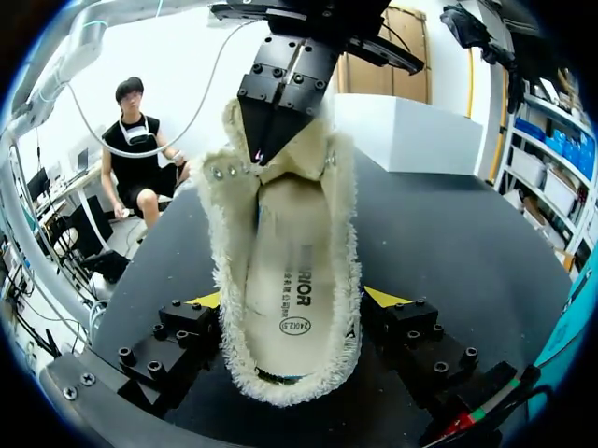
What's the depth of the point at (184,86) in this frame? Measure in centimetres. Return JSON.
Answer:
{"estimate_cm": 106.2}
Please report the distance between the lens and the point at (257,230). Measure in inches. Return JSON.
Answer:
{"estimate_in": 5.7}
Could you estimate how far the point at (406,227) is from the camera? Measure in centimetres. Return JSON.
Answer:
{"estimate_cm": 20.2}
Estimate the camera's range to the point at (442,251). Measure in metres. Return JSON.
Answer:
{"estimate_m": 0.167}
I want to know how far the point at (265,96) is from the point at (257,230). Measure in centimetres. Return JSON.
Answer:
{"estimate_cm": 9.3}
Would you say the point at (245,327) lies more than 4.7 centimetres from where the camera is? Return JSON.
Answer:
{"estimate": true}
